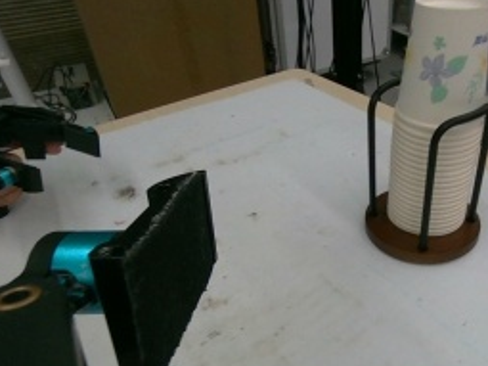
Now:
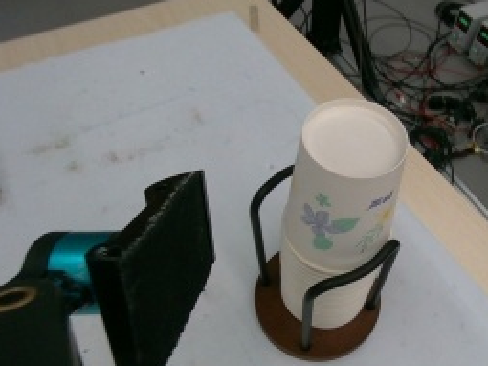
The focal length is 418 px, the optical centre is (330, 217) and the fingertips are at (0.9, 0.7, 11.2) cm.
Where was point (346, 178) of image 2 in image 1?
[457, 11]
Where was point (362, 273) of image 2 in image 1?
[473, 115]
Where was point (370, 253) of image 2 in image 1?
[474, 106]
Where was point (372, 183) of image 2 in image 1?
[475, 15]
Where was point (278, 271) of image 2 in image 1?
[385, 202]
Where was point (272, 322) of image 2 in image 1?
[387, 237]
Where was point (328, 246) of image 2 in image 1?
[444, 95]
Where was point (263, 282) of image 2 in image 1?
[371, 213]
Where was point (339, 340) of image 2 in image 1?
[448, 245]
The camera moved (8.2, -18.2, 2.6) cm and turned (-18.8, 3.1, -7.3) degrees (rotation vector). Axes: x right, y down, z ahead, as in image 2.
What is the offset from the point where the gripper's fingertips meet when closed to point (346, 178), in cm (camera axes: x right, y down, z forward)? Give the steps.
Match in image 1: (457, 11)
Lens distortion: small
Corrected for the turn = (457, 11) rotated by (18.8, -3.1, 7.3) degrees = (502, -171)
Shift in y = -171 - 178 = -349 px
Pixels from centre = -171 - 217 = -388 px
Depth = (focal length × move down - pixels from centre × move ahead) / shift = (418 × (-18.2) - (-388) × 2.6) / (-349) = (-7607.6 - (-1008.8)) / (-349) = -6598.8 / (-349) = 18.9 cm
Right of the camera = (x - centre x) × depth / focal length = (346 - 330) × 18.9 / 418 = 0.7 cm
Down from the camera = (y - centre y) × depth / focal length = (178 - 217) × 18.9 / 418 = -1.8 cm
From the fingertips = (right, down, depth) - fingertips = (0.7, -1.8, 18.9) - (0.9, 0.7, 11.2) = (-0.2, -2.5, 7.7) cm
Would the fingertips close on that exact spot? no
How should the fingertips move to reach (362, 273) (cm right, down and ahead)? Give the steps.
Match in image 1: (473, 115)
Lens distortion: small
Corrected for the turn = (473, 115) rotated by (18.8, -3.1, 7.3) degrees = (489, -24)
Shift in y = -24 - 273 = -297 px
Pixels from centre = -24 - 217 = -241 px
Depth = (focal length × move down - pixels from centre × move ahead) / shift = (418 × (-18.2) - (-241) × 2.6) / (-297) = (-7607.6 - (-626.6)) / (-297) = -6981 / (-297) = 23.5 cm
Right of the camera = (x - centre x) × depth / focal length = (362 - 330) × 23.5 / 418 = 1.8 cm
Down from the camera = (y - centre y) × depth / focal length = (273 - 217) × 23.5 / 418 = 3.1 cm
From the fingertips = (right, down, depth) - fingertips = (1.8, 3.1, 23.5) - (0.9, 0.7, 11.2) = (0.9, 2.4, 12.3) cm
Would the fingertips close on that exact spot? no
